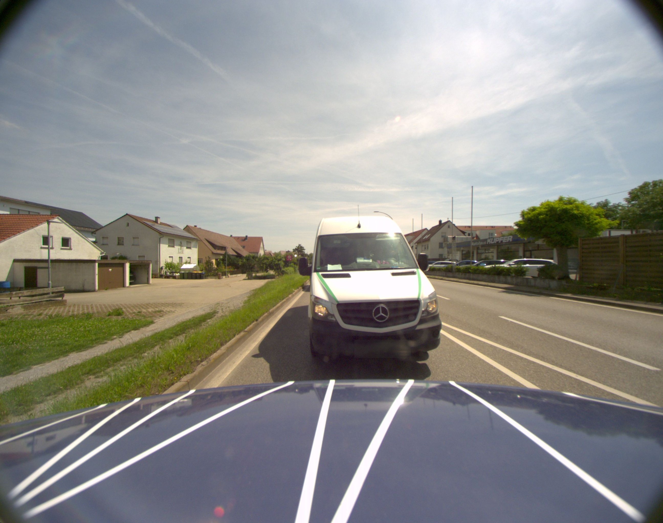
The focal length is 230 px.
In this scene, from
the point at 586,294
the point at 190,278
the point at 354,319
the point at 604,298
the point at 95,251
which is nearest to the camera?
the point at 354,319

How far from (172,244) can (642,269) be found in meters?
46.3

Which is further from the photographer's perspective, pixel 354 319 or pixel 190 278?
pixel 190 278

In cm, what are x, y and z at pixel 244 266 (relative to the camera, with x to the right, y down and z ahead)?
(-1898, 64, 4992)

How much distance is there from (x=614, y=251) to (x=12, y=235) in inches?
1419

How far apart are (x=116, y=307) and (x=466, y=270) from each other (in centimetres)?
2177

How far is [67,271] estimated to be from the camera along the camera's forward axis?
18.3m

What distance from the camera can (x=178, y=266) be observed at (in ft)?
121

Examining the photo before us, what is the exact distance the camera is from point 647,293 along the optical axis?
23.7 feet

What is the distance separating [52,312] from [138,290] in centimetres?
986

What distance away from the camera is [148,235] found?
33.8m

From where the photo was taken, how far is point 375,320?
9.41 ft

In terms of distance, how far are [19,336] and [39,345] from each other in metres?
1.46

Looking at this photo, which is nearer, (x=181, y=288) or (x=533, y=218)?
(x=533, y=218)

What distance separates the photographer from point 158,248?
3385 centimetres

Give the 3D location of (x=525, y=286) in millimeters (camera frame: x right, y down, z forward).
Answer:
(10002, 1147, 12111)

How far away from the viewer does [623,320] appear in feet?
19.8

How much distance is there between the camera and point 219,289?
19.4m

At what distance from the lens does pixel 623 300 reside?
7.57 metres

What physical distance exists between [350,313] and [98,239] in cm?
4583

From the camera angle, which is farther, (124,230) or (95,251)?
(124,230)

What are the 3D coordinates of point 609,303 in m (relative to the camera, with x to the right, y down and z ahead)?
(9.12, 1.30, 7.67)

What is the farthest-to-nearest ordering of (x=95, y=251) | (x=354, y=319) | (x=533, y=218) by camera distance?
(x=95, y=251) → (x=533, y=218) → (x=354, y=319)
